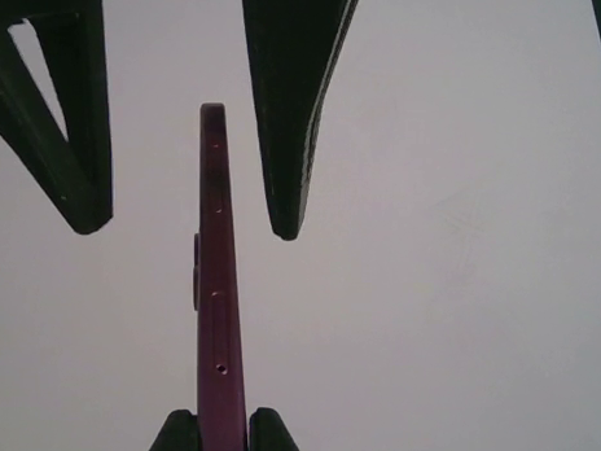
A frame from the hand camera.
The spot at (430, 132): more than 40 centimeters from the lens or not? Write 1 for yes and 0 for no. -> 1
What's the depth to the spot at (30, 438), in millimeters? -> 481 millimeters.
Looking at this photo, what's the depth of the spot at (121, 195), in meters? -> 0.507 meters.
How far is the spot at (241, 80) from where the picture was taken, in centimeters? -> 54.4 centimeters.
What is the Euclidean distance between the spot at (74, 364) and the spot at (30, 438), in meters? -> 0.080 meters.
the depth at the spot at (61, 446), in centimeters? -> 49.1 centimeters.
